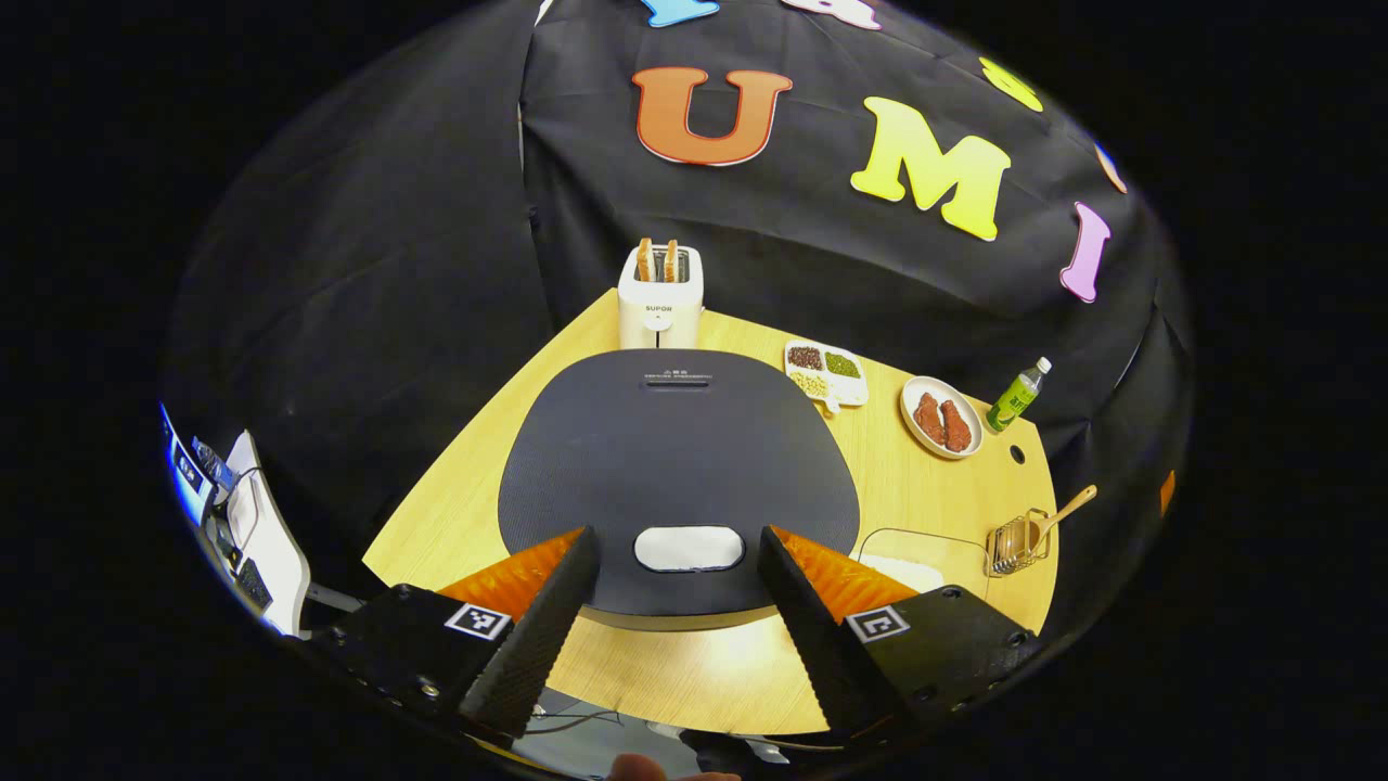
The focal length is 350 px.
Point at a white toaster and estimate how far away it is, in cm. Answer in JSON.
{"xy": [659, 293], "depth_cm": 42.3}
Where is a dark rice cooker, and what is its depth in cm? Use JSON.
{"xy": [672, 445], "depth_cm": 17.9}
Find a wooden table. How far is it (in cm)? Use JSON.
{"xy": [455, 521], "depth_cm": 30.6}
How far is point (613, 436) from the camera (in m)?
0.179
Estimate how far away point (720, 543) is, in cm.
14.1
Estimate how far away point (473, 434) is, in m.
0.396
